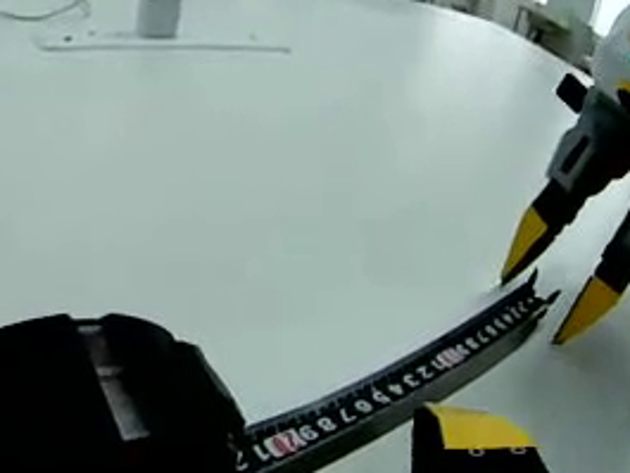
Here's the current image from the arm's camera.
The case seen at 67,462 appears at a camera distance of 7.5 cm.
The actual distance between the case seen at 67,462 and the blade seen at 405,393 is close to 15.9 cm.
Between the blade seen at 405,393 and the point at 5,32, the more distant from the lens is the point at 5,32.
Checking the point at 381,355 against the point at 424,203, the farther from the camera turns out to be the point at 424,203.
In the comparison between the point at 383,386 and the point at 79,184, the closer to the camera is the point at 383,386.
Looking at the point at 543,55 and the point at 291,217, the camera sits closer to the point at 291,217.
